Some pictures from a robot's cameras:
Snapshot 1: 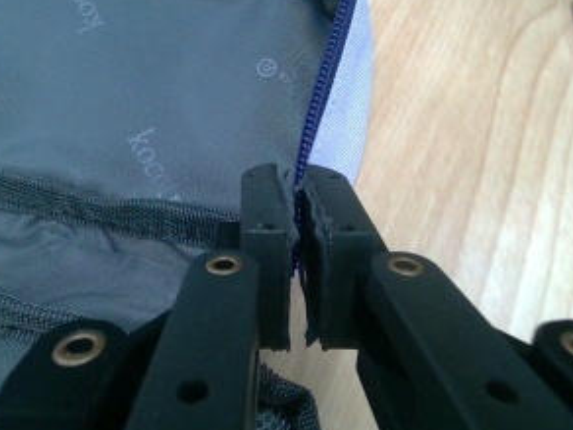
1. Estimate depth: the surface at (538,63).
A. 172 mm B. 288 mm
A
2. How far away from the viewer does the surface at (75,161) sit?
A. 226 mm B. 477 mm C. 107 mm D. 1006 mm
C
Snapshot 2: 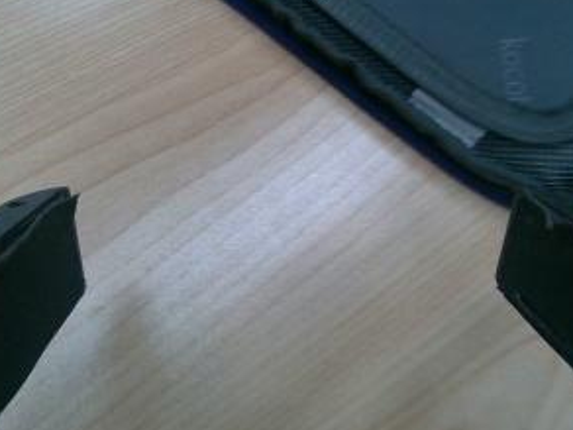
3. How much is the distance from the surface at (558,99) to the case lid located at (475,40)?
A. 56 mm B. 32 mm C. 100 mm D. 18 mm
B
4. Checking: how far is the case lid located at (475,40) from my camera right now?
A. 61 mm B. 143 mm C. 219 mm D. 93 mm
B
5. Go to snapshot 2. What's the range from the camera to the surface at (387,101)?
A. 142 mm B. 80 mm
A
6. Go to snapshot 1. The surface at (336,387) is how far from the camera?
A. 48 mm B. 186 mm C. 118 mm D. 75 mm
C
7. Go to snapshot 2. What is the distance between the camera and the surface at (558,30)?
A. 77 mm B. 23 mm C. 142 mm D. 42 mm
C
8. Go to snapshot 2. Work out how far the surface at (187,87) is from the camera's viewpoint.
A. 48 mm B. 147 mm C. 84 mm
B
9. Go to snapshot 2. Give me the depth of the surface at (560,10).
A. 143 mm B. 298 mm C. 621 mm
A
